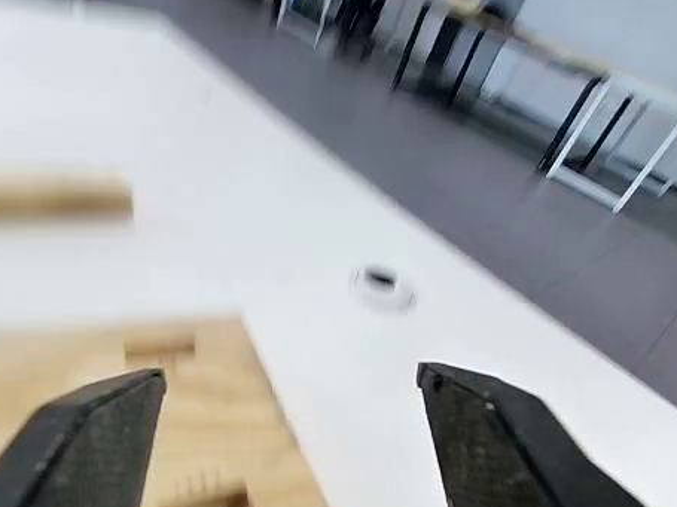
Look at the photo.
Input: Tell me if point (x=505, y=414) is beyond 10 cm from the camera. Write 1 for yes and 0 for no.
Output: 0
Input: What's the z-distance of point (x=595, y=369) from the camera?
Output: Point (x=595, y=369) sits about 37.7 cm away.
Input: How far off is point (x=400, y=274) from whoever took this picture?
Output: That's 40.8 cm.
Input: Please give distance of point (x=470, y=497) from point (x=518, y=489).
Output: That's roughly 1.6 cm.
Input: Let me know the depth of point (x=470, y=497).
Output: It's roughly 7.2 cm from the lens.
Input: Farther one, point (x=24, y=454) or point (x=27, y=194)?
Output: My answer is point (x=27, y=194).
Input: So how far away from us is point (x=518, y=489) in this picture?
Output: Point (x=518, y=489) sits about 5.9 cm away.
